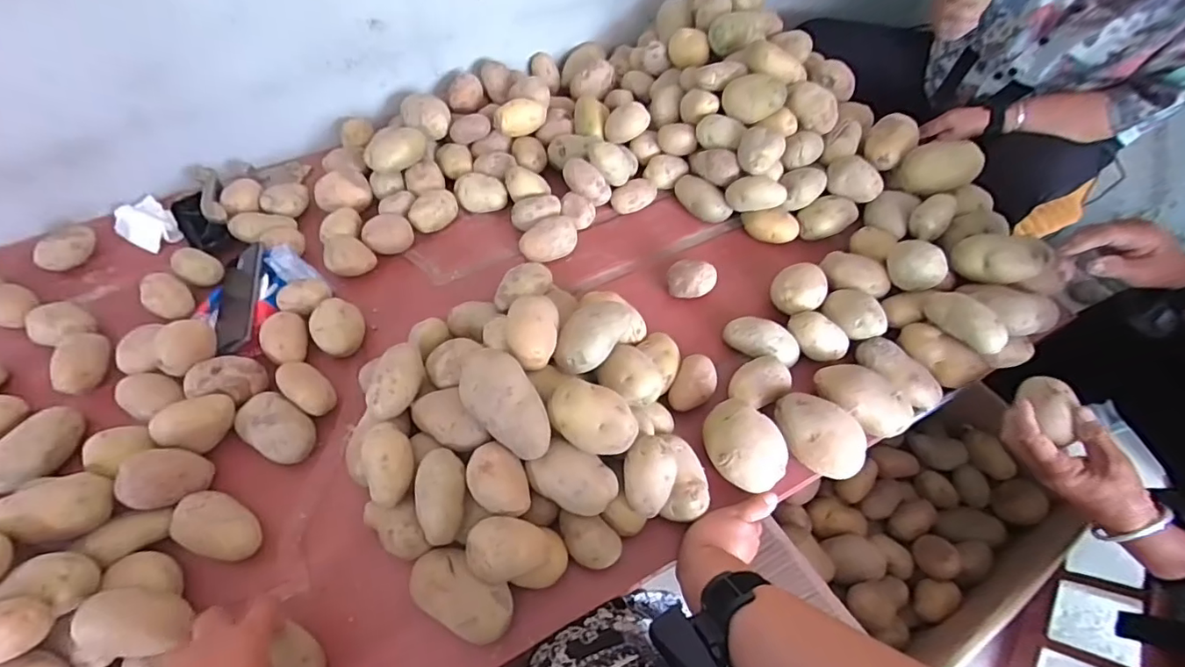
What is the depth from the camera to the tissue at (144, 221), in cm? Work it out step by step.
Edge pixels: (119, 236), (170, 211)
Actual size across the line of sight: about 7.8 cm
Size in pixels = sqrt((170 - 119)^2 + (236 - 211)^2) = 57 px
Focal length: about 530 px
Depth = focal length * actual size / size in pixels = 530 * 7.8 / 57 = 72.5 cm
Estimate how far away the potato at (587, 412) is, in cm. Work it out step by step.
Edge pixels: (551, 395), (635, 439)
Actual size across the line of sight: about 8.7 cm
Size in pixels = sqrt((635 - 551)^2 + (439 - 395)^2) = 95 px
Depth = focal length * actual size / size in pixels = 530 * 8.7 / 95 = 48.5 cm
